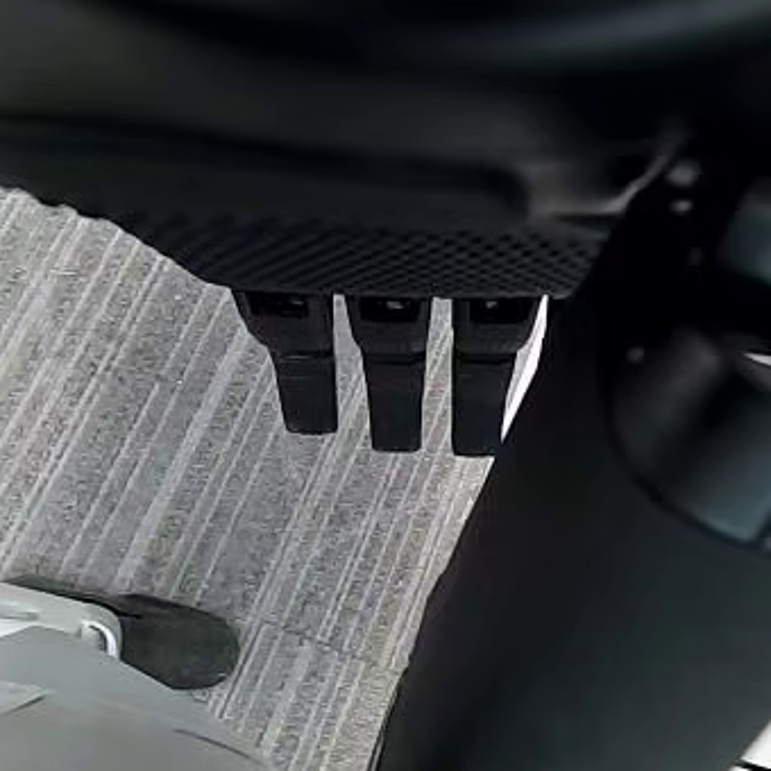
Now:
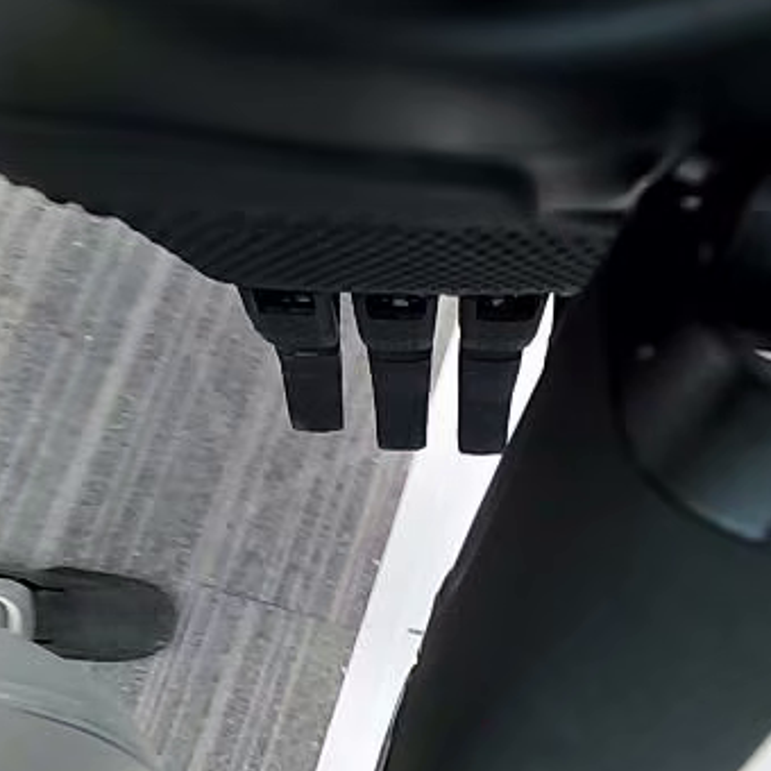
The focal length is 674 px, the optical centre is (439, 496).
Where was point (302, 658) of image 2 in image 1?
[351, 700]
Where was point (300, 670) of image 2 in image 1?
[349, 711]
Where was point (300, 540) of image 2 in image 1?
[357, 584]
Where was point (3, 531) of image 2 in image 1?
[88, 557]
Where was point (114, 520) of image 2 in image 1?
[189, 553]
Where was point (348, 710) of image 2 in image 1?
hidden
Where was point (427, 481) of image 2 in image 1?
hidden
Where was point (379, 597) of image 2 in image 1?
hidden
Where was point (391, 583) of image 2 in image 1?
hidden
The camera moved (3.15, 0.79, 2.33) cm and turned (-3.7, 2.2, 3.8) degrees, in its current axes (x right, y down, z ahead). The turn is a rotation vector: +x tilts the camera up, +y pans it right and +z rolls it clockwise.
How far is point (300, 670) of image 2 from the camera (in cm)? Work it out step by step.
Same point in image 1: (349, 711)
Lens distortion: small
Without the rotation = (349, 711) rotated by (3.7, -2.2, -3.8) degrees = (337, 671)
Shift in x = 337 - 300 = 37 px
Pixels from centre = 337 - 439 = -102 px
Depth = (focal length × move right - pixels from centre × move ahead) / shift = (674 × 3.15 - (-102) × 2.33) / 37 = (2123.1 - (-237.66)) / 37 = 2360.76 / 37 = 63.8 cm
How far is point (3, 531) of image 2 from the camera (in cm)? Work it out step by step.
Same point in image 1: (88, 557)
Lens distortion: small
Without the rotation = (88, 557) rotated by (3.7, -2.2, -3.8) degrees = (60, 538)
Shift in x = 60 - 3 = 57 px
Pixels from centre = 60 - 439 = -379 px
Depth = (focal length × move right - pixels from centre × move ahead) / shift = (674 × 3.15 - (-379) × 2.33) / 57 = (2123.1 - (-883.07)) / 57 = 3006.17 / 57 = 52.7 cm
